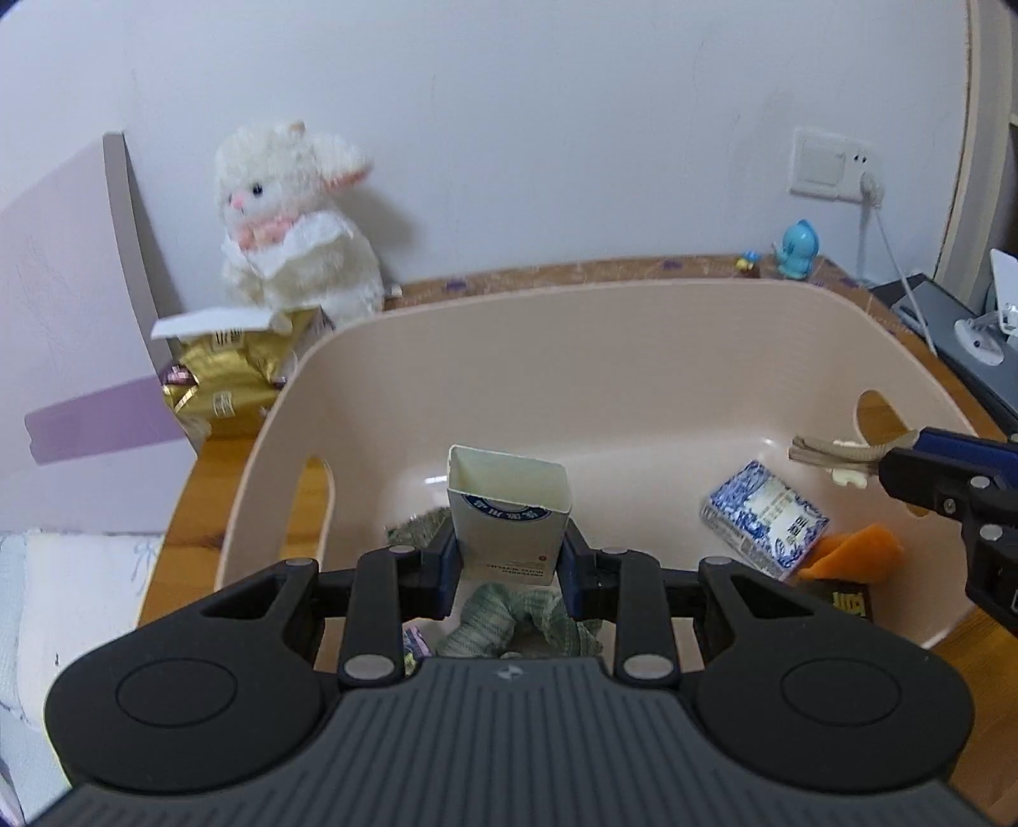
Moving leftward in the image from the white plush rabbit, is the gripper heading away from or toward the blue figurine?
Away from
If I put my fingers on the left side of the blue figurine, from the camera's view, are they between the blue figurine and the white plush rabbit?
Yes
